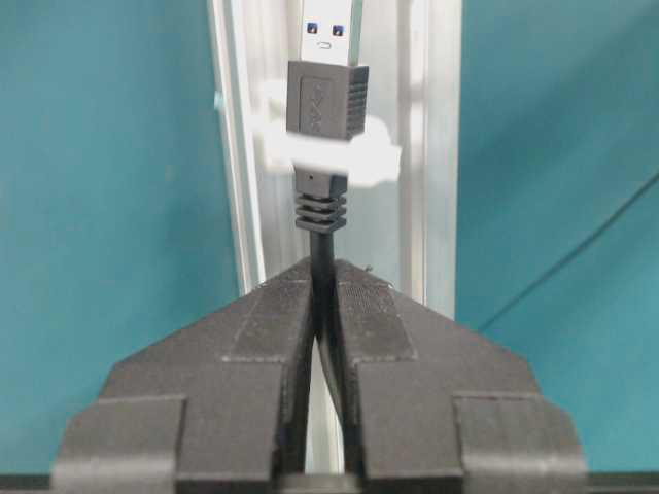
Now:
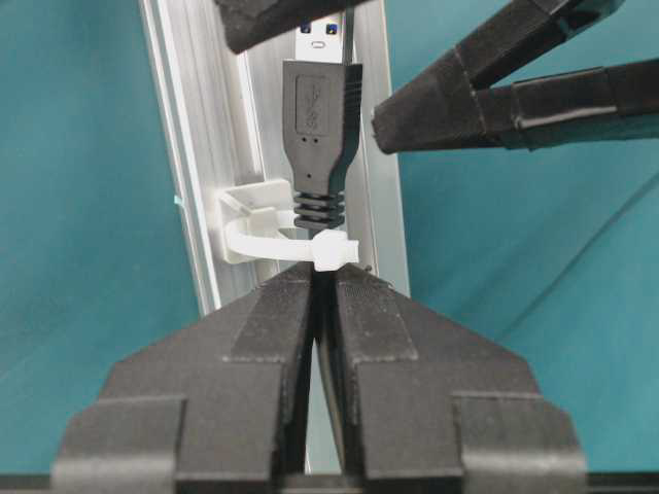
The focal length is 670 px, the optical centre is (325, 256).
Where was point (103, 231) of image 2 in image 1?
[136, 131]
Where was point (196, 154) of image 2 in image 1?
[245, 47]
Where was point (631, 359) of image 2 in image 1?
out of view
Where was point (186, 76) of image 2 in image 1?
out of view
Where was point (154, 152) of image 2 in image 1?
[197, 48]
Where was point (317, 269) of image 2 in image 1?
moved
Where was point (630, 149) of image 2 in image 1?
out of view
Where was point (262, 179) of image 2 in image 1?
hidden
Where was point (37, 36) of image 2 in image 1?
out of view
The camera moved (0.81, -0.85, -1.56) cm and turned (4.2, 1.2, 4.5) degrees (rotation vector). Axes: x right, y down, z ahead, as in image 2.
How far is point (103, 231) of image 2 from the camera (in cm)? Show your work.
Same point in image 1: (136, 131)
Lens distortion: small
With the camera's turn undone = (136, 131) rotated by (-4.2, -1.2, -4.5) degrees = (115, 196)
Parallax in y = 196 - 231 = -35 px
Pixels from centre = 196 - 256 = -60 px
Depth = (focal length * move down - pixels from centre * move ahead) / parallax = (670 * (-0.85) - (-60) * (-1.56)) / (-35) = (-569.5 - 93.6) / (-35) = -663.1 / (-35) = 18.9 cm
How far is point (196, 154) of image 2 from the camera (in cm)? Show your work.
Same point in image 1: (245, 47)
Lens distortion: small
With the camera's turn undone = (245, 47) rotated by (-4.2, -1.2, -4.5) degrees = (218, 106)
Parallax in y = 106 - 154 = -48 px
Pixels from centre = 106 - 256 = -150 px
Depth = (focal length * move down - pixels from centre * move ahead) / parallax = (670 * (-0.85) - (-150) * (-1.56)) / (-48) = (-569.5 - 234) / (-48) = -803.5 / (-48) = 16.7 cm
